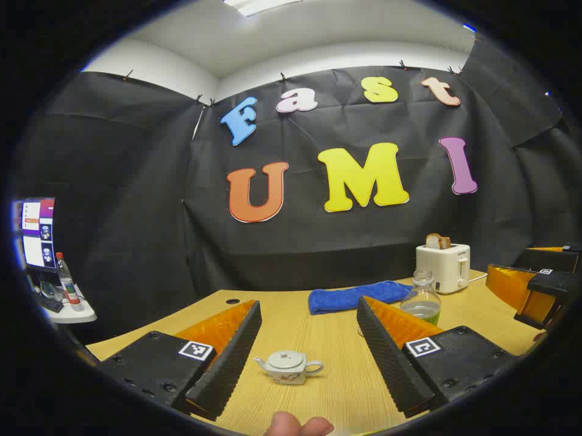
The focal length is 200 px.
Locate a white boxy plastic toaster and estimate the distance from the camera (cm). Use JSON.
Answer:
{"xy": [444, 266], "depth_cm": 39.9}

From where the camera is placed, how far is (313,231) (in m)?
0.74

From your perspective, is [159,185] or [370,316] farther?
[159,185]

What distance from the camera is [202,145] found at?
0.98 meters

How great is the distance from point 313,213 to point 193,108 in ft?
3.92

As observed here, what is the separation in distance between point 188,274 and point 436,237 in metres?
1.09

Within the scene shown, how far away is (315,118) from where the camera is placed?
0.82m

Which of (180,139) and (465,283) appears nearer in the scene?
(465,283)

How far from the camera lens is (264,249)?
0.79 metres

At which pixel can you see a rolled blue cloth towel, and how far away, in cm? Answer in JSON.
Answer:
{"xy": [356, 293], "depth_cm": 54.6}

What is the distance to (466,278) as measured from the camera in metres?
0.36

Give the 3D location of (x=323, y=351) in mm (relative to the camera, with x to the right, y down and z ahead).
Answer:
(57, 298, 290)

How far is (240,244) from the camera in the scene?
2.703 feet

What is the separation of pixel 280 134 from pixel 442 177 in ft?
2.54

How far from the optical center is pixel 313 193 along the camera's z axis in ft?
2.52

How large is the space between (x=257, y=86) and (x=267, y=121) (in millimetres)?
434

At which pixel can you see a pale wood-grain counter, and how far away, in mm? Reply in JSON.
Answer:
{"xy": [336, 339], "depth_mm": 330}

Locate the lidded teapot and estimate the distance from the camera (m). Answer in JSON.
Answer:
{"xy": [288, 366], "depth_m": 0.183}

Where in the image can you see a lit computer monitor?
(39, 231)

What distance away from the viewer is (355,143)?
738mm

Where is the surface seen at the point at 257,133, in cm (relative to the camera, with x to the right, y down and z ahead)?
(-18.0, -50.2, 91.6)

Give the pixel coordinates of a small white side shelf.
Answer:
[69, 314]

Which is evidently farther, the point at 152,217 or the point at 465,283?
the point at 152,217
